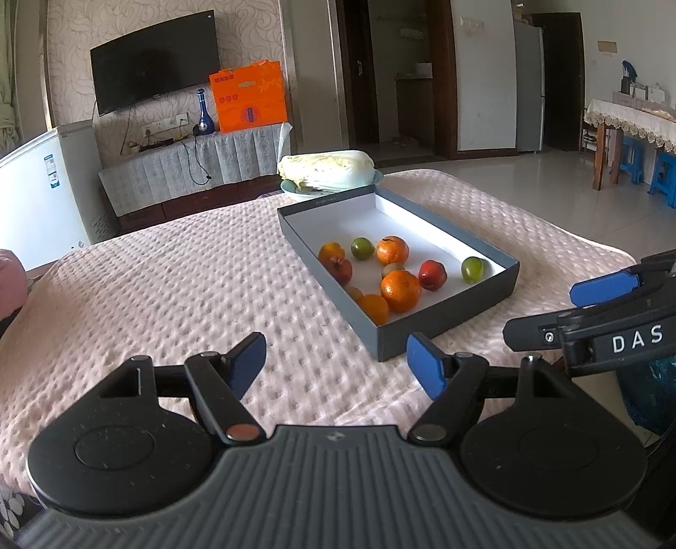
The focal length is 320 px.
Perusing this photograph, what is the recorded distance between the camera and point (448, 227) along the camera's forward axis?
37.9 centimetres

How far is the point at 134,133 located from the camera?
5.761 ft

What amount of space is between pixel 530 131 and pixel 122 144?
3783mm

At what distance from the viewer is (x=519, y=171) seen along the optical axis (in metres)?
2.35

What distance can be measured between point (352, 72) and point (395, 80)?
1.746ft

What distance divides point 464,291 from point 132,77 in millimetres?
2321

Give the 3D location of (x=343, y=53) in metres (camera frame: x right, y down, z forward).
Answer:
(0.044, -1.528, 1.912)

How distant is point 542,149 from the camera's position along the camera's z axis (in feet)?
9.92

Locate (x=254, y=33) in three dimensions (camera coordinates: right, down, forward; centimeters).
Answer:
(-57.3, -159.2, 169.2)

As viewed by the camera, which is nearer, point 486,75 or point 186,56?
point 186,56

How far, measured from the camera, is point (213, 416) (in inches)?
2.55

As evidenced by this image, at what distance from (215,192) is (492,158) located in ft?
8.28

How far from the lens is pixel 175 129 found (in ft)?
6.10

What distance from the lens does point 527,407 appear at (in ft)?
0.20

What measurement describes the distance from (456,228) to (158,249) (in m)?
0.48

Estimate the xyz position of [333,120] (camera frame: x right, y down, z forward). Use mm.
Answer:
(-30, -1055, 2143)

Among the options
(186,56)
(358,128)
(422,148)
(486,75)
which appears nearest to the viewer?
(186,56)

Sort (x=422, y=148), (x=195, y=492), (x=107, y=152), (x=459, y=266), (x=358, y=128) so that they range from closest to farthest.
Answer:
(x=195, y=492), (x=459, y=266), (x=107, y=152), (x=422, y=148), (x=358, y=128)

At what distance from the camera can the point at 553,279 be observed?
1.020ft

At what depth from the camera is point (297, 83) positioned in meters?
1.93

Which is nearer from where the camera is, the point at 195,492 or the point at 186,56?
the point at 195,492

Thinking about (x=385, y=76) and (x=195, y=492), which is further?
(x=385, y=76)

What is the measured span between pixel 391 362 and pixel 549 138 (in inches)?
161.01
